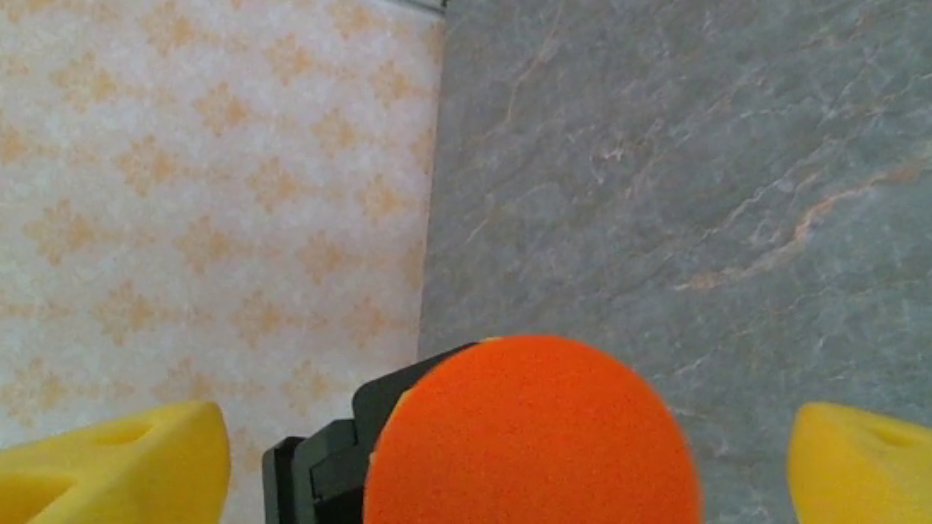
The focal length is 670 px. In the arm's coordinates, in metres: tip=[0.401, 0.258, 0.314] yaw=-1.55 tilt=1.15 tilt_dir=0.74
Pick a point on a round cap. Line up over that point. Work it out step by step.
Round cap: pixel (531, 471)
Going straight down, the gripper lands at: (596, 431)
Offset right in the picture ≈ -0.005 m
Offset up in the picture ≈ -0.006 m
Picture right, in the arm's axes = (cos(yaw), sin(yaw)) = (cos(-1.55), sin(-1.55)) = (0.021, -1.000)
Picture up, in the arm's axes = (-sin(yaw), cos(yaw)) = (1.000, 0.021)
Move = offset right × picture right + offset up × picture up = -0.005 × (0.021, -1.000) + (-0.006) × (1.000, 0.021) = (-0.006, 0.005) m
Target = tip + move = (0.401, 0.258) + (-0.006, 0.005) = (0.395, 0.263) m
Distance to move = √((-0.006)² + 0.005²) = 0.008 m
Lined up already (within 0.02 m)? 0.008 < 0.02, so yes
